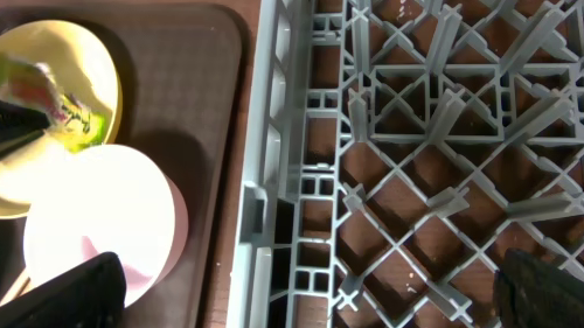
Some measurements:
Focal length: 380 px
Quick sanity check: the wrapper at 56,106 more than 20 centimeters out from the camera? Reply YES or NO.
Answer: YES
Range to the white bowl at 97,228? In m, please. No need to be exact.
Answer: 0.32 meters
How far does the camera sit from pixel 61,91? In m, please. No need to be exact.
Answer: 0.35 meters
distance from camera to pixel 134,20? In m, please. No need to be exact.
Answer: 0.36 meters
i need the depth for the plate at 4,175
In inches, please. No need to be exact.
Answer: 14 inches
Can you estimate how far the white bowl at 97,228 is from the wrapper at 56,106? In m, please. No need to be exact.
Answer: 0.12 meters
